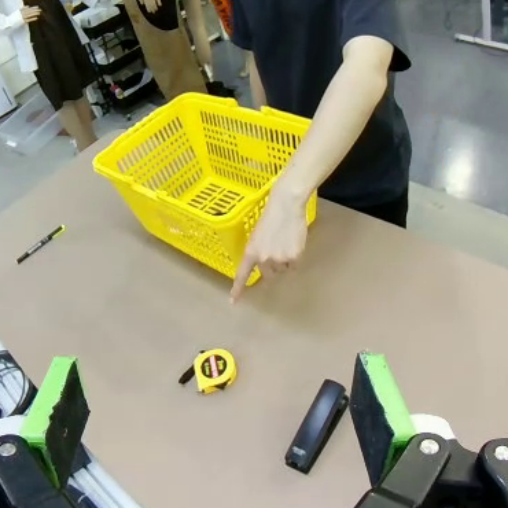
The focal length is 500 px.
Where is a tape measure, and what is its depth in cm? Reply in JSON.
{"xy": [212, 371], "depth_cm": 68.3}
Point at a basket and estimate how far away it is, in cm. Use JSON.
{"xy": [172, 201], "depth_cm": 72.1}
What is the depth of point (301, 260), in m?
0.819
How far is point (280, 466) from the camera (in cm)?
56.9
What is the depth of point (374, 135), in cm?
90.6
